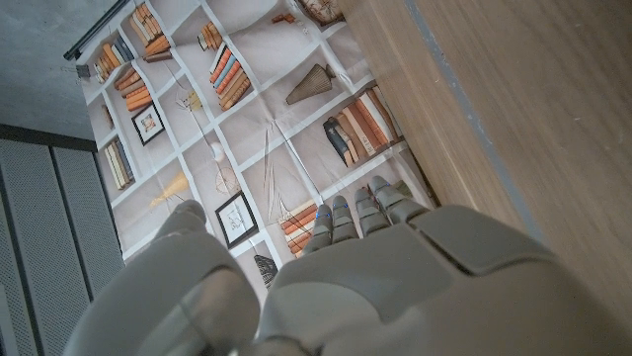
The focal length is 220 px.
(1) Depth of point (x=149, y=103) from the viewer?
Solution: approximately 69.8 centimeters
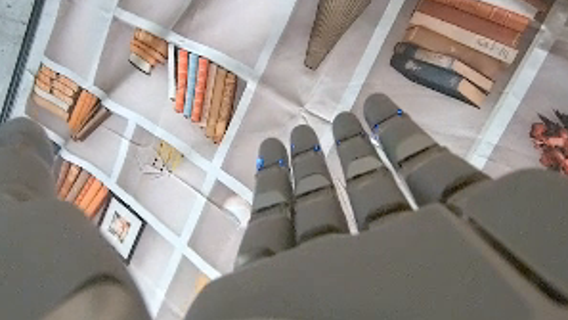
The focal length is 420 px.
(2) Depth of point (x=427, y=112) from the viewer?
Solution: approximately 53.9 centimeters
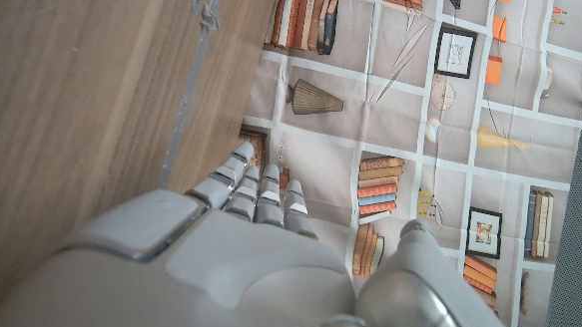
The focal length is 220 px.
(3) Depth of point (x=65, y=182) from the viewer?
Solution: approximately 12.8 centimeters
